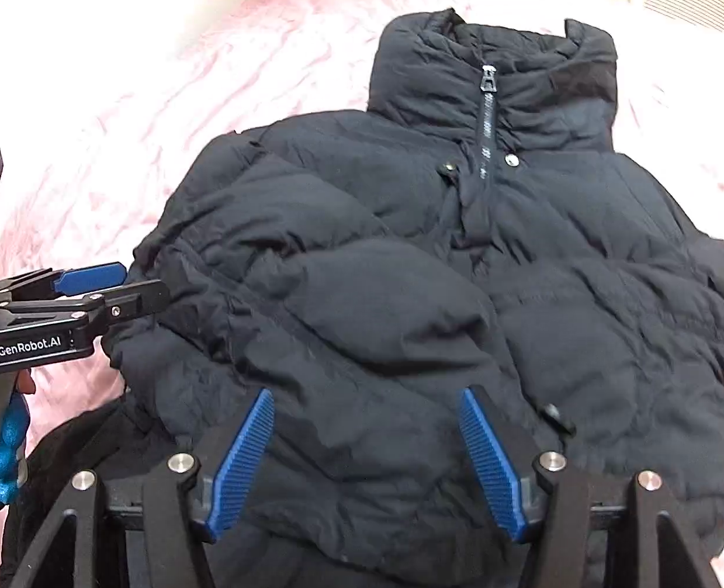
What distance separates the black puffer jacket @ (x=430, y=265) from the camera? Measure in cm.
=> 19.3
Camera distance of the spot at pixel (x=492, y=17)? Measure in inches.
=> 20.1
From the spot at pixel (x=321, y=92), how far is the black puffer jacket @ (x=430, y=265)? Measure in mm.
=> 350
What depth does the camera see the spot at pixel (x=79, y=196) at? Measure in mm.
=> 407
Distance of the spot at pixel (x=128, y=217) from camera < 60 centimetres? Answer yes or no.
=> Yes.
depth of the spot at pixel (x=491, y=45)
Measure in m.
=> 0.380
